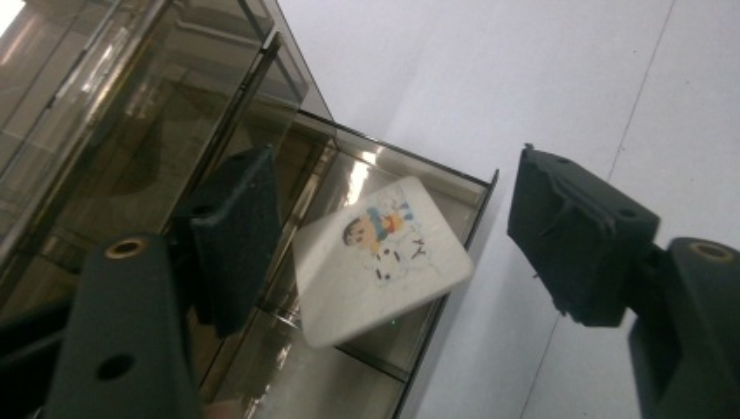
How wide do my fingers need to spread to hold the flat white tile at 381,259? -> ~6.2 centimetres
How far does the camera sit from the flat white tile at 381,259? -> ~13.7 centimetres
